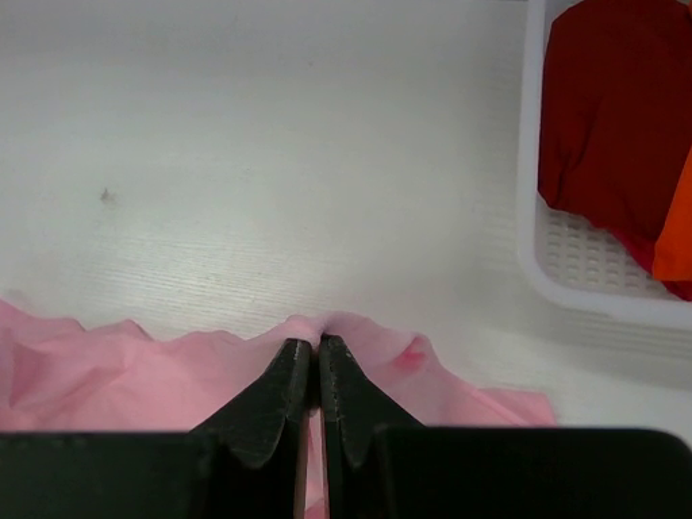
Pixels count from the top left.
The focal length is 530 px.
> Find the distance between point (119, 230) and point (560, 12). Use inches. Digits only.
18.0
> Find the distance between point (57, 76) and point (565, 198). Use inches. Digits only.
20.6
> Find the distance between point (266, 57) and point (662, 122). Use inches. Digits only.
14.2
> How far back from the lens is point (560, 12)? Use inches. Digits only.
19.7
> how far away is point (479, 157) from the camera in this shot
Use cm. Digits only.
49.9
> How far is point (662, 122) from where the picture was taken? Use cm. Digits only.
40.4
